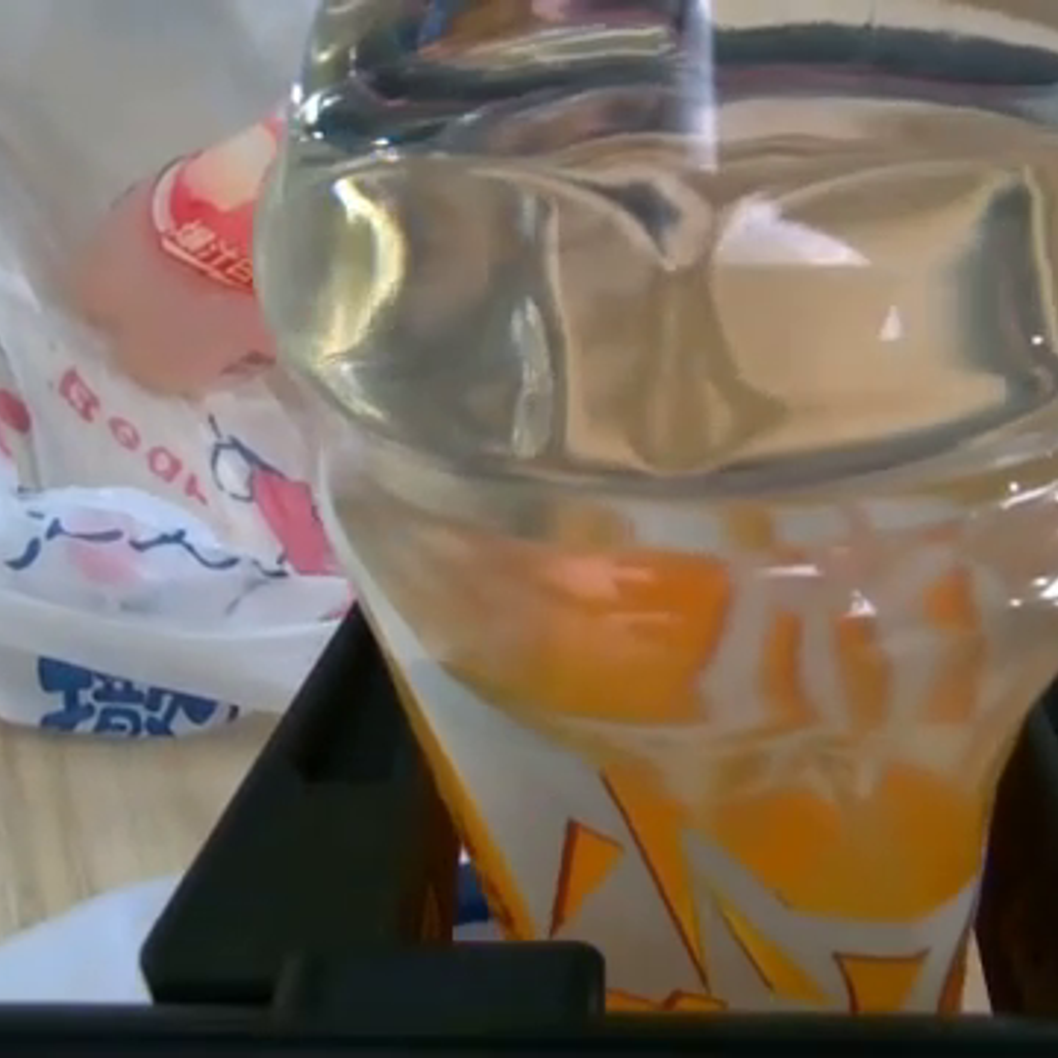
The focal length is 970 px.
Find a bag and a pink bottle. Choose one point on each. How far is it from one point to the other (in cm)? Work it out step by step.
Bag: at (30, 524), depth ≈ 17.0 cm
Pink bottle: at (163, 277), depth ≈ 27.9 cm
Gap across the image ≈ 7.7 cm
Depth gap = 27.9 − 17.0 = 10.9 cm
Distance = √(gap across the image² + depth gap²) = √(7.7² + 10.9²) = 13.3 cm
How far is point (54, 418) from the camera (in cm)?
25.6
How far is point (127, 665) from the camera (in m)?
0.193
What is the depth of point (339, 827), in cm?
7.6
